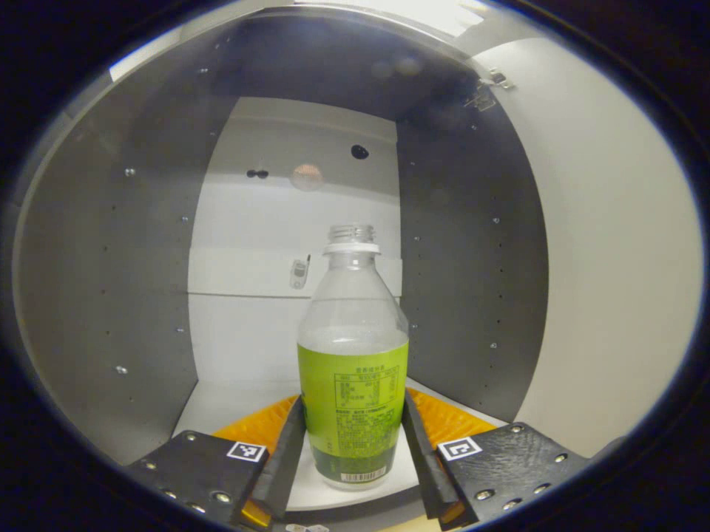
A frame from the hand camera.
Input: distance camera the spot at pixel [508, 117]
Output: 194 mm or so.
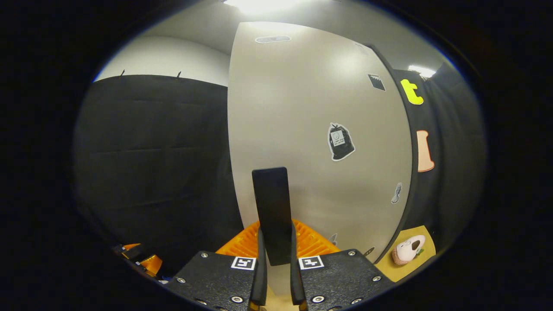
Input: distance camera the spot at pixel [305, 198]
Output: 150 mm or so.
